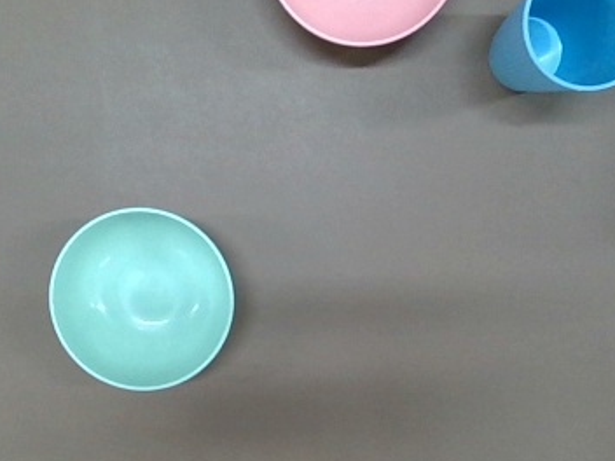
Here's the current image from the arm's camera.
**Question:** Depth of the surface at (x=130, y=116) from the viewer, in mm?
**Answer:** 522 mm

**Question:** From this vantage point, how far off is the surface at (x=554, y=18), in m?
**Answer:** 0.524 m

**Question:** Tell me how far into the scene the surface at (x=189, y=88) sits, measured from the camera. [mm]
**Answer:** 524 mm

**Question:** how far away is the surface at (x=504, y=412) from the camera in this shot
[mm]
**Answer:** 559 mm

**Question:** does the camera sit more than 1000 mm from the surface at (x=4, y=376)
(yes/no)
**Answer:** No

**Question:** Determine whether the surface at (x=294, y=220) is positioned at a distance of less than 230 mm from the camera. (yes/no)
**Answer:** No

